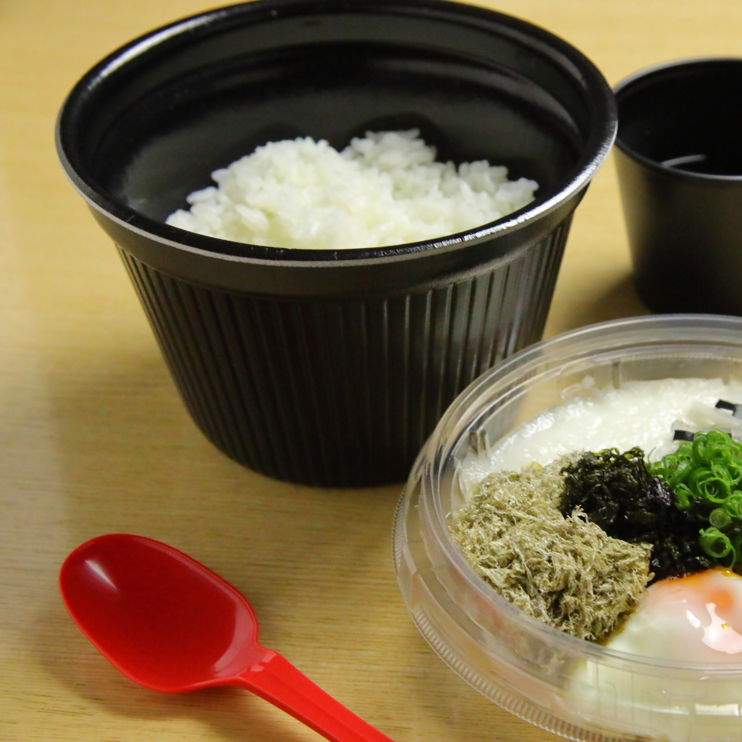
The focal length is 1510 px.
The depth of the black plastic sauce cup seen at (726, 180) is 433 mm.
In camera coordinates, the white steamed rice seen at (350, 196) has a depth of 419 mm.
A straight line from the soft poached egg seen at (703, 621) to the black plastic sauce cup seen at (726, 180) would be 137 mm long.
